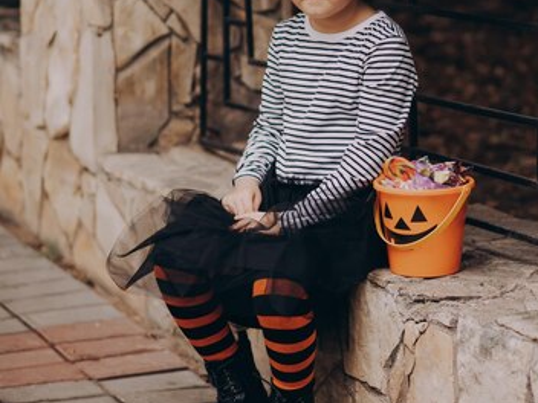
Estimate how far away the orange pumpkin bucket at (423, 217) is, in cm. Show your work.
Endpoints: (423, 159), (423, 279)
Real span ≈ 27.8 cm
Apparent span = 279 − 159 = 120 px
Focal length ≈ 1660 px
Distance from the camera = focal length × real span / apparent span = 1660 × 27.8 / 120 = 384.6 cm
